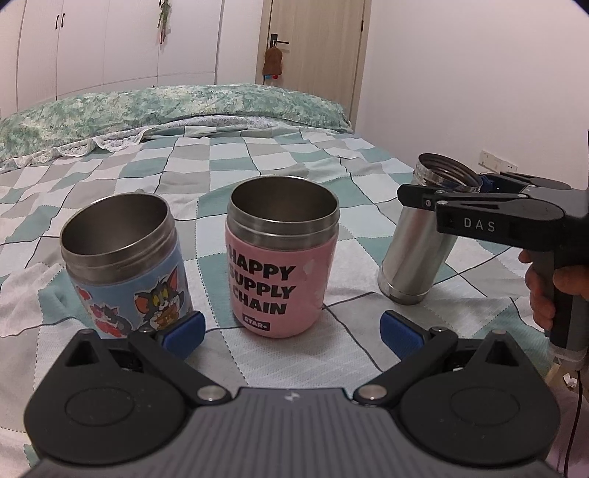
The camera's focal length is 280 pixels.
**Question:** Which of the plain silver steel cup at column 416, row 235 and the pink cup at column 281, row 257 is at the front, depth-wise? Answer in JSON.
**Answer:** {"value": "pink cup"}

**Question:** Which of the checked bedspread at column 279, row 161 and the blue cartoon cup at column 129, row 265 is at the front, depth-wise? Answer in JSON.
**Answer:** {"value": "blue cartoon cup"}

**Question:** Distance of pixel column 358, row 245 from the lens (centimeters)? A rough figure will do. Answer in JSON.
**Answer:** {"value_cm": 35}

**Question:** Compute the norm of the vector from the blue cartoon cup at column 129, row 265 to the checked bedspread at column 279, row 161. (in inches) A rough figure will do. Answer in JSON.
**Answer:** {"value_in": 21}

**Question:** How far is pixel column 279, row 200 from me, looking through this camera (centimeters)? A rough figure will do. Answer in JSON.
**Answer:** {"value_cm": 22}

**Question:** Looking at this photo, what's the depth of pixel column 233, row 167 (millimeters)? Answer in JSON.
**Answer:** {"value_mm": 569}

